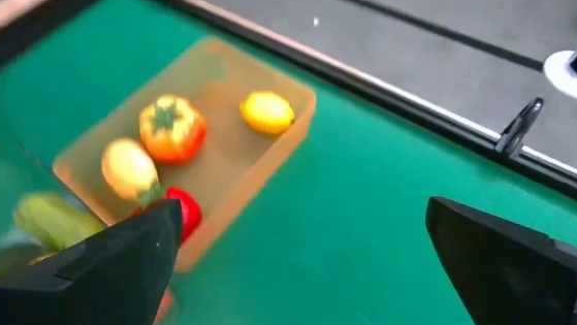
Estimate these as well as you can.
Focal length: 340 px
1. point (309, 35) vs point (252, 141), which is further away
point (309, 35)
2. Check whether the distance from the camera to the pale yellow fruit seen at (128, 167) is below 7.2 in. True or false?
False.
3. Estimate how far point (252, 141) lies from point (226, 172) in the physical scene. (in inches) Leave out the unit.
2.1
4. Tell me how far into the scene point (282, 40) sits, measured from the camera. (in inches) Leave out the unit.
20.3
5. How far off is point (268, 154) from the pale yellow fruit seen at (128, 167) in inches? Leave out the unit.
6.2
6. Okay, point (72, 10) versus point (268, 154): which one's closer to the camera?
point (268, 154)
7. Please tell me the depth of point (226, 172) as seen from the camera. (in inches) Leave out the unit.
16.4
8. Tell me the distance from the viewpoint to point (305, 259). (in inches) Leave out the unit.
14.3
